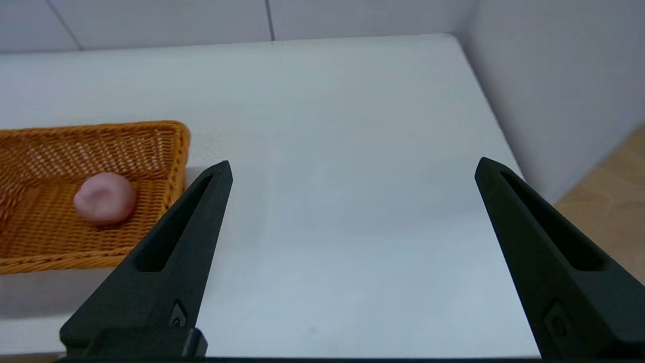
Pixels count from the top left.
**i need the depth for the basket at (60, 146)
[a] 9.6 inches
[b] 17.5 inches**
b

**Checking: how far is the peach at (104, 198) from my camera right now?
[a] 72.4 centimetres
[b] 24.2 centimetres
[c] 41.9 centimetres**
c

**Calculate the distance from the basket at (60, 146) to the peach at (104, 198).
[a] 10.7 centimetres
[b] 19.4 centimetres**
a

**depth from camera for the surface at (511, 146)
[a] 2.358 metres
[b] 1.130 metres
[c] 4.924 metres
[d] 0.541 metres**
d

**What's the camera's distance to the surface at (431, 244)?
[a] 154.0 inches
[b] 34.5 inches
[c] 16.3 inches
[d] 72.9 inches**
c

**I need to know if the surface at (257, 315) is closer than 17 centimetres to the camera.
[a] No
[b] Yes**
a

